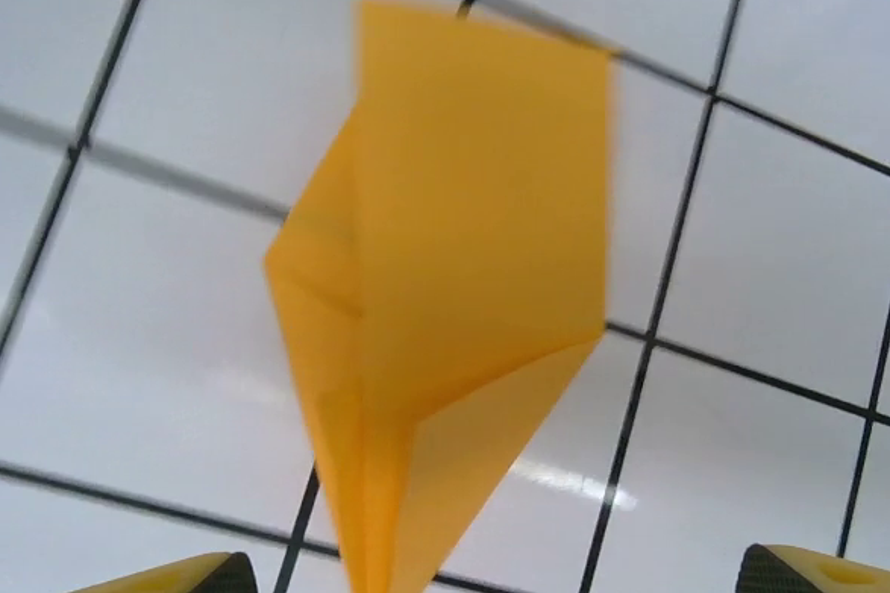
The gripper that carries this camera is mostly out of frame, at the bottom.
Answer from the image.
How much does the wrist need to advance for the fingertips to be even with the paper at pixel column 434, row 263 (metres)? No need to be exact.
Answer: about 0.13 m
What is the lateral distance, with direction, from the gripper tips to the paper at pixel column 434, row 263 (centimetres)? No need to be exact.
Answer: 2 cm left
